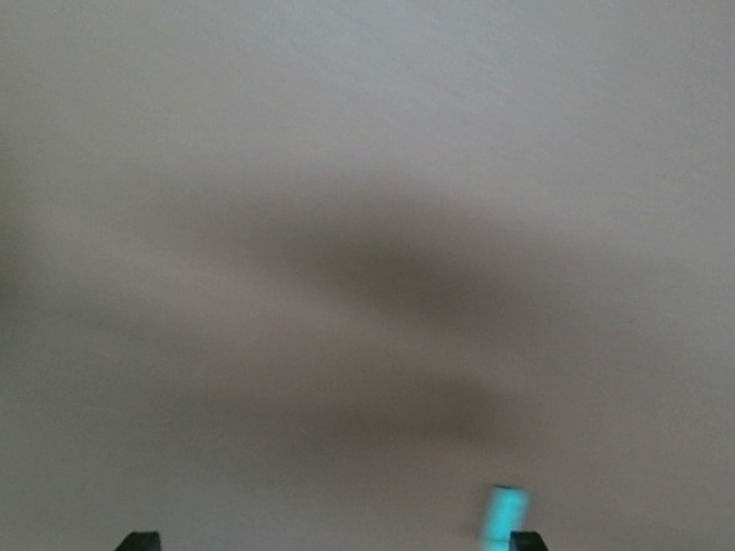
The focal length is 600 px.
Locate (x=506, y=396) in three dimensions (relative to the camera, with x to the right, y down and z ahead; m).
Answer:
(0.064, 0.055, 0.268)

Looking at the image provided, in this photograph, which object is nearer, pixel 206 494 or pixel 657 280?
pixel 657 280

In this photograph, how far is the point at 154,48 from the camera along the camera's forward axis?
0.794ft

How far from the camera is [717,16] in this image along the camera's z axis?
0.226 metres

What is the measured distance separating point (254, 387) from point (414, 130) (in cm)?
13.4

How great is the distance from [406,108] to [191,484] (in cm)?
20.4

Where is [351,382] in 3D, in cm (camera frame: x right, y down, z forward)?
(-0.7, 4.9, 27.1)

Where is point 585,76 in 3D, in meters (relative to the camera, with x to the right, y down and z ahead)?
(0.084, -0.077, 0.234)

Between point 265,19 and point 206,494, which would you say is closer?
point 265,19

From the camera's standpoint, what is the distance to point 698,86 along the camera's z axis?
0.763ft

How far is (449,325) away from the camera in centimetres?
26.1

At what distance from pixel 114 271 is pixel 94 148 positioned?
5.3cm

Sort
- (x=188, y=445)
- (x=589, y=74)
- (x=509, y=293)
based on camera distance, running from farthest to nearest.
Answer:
(x=188, y=445) > (x=509, y=293) > (x=589, y=74)

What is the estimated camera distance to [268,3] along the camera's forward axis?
0.236 metres

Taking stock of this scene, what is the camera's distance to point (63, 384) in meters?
0.279

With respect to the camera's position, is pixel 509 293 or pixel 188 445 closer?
pixel 509 293

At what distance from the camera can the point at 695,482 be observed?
0.892 ft

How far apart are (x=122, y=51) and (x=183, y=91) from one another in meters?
0.028

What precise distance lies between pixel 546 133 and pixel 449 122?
0.039 meters

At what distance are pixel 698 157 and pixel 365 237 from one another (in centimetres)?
13.8

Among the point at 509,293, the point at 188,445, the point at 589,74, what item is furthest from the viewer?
the point at 188,445

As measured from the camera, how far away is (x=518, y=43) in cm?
23.3

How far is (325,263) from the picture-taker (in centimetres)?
25.8
